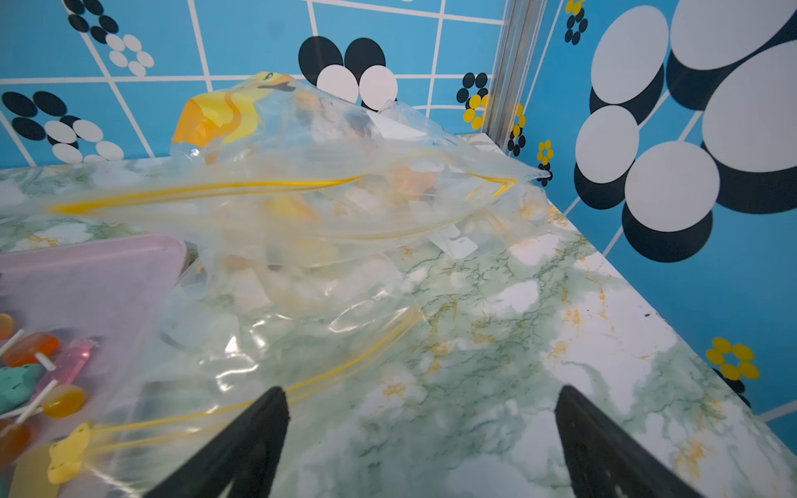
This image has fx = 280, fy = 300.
Question: distance left right from fingers to the lilac tray at (92,289)?
(A) right by 9.3 inches
(B) left by 9.3 inches
Answer: B

Question: What depth does the camera see the lilac tray at (92,289) at?
(A) 21.6 inches
(B) 35.6 inches
(C) 8.0 inches
(D) 13.1 inches
Answer: C

